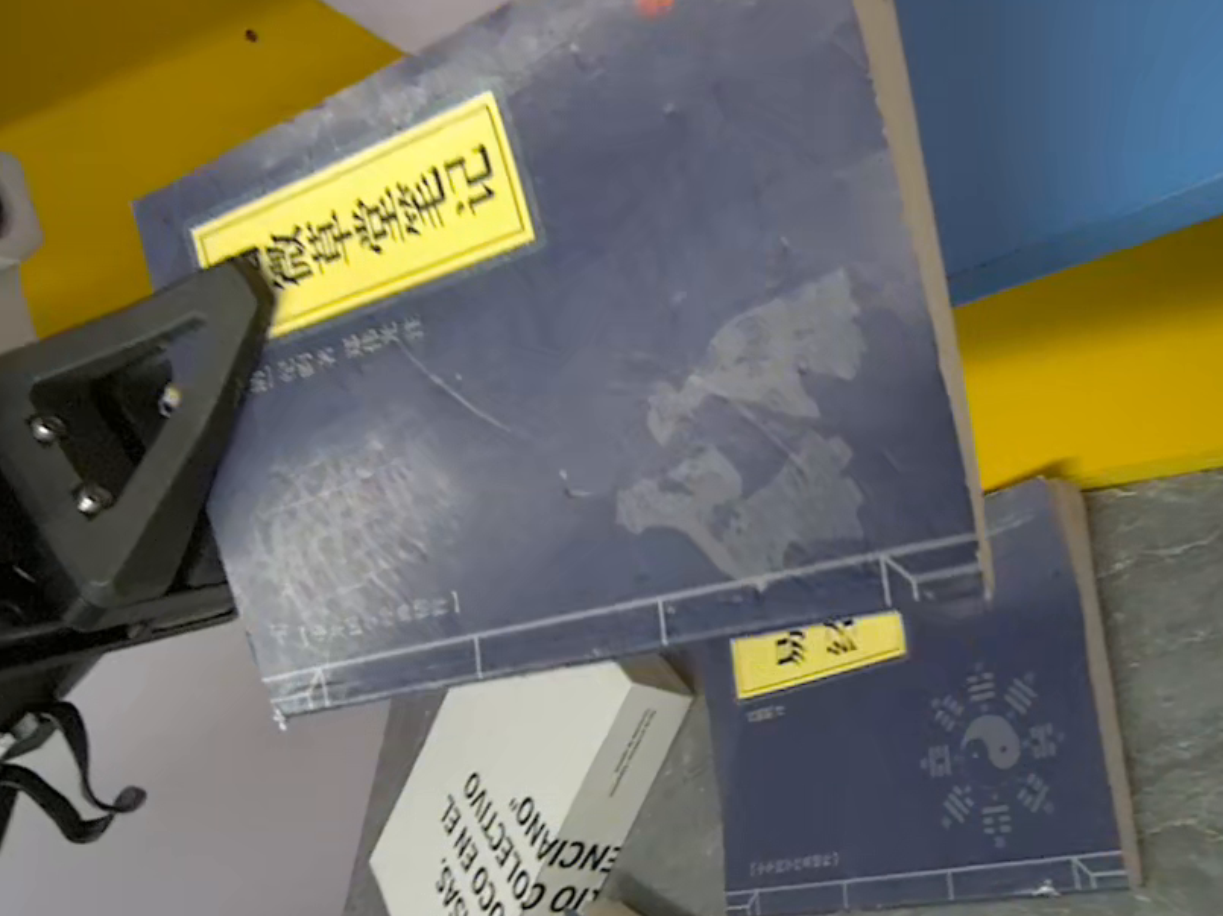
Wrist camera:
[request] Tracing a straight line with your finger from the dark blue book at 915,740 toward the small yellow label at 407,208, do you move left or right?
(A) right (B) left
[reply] B
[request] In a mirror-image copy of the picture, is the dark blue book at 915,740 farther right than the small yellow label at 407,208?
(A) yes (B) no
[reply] B
